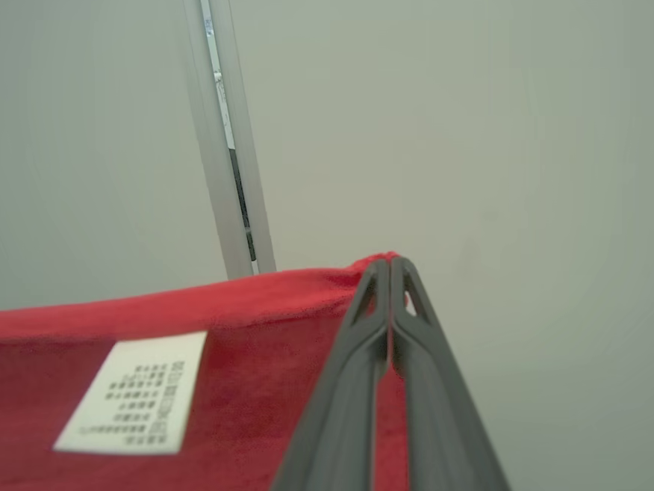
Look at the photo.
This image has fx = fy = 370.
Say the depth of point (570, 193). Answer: 54.8 cm
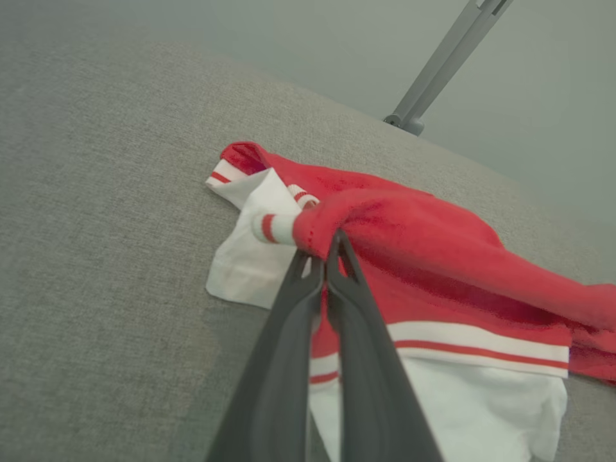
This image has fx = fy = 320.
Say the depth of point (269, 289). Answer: 15.3 cm
